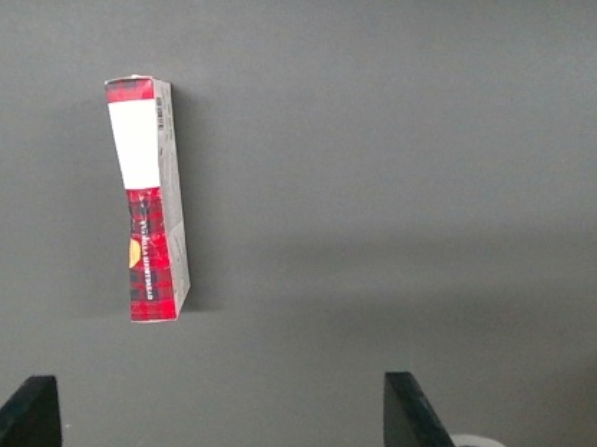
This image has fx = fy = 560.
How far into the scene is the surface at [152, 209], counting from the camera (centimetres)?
46.4
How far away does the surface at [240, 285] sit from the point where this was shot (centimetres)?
55.6
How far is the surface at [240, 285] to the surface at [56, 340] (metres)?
0.197
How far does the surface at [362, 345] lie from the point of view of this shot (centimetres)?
58.1
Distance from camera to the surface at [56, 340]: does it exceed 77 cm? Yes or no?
no
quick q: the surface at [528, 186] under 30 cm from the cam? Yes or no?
no
